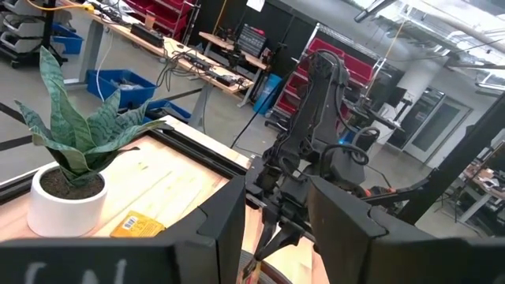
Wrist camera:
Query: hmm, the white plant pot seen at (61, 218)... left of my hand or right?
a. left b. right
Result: a. left
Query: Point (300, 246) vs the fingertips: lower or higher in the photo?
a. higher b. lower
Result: b. lower
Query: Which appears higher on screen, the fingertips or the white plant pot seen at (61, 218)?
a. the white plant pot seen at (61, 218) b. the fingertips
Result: b. the fingertips
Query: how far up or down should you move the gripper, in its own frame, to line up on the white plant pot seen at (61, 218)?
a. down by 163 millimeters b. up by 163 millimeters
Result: a. down by 163 millimeters
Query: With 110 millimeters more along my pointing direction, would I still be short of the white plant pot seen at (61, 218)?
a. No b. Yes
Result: b. Yes
